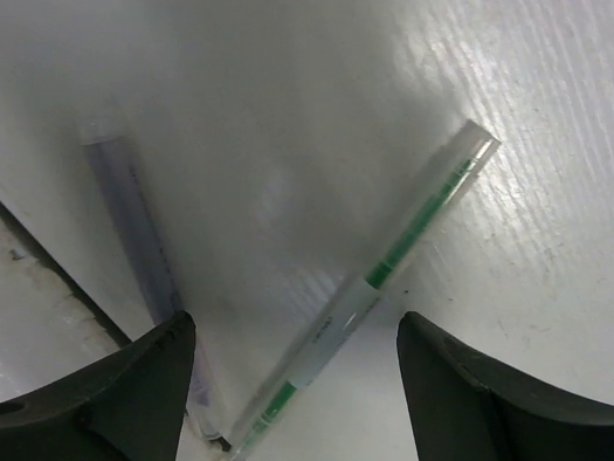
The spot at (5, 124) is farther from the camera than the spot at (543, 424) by 73mm.
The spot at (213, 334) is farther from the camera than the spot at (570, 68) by 43mm.
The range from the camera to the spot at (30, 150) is 136mm.
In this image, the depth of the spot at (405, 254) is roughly 141mm.
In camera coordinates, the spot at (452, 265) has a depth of 141mm.
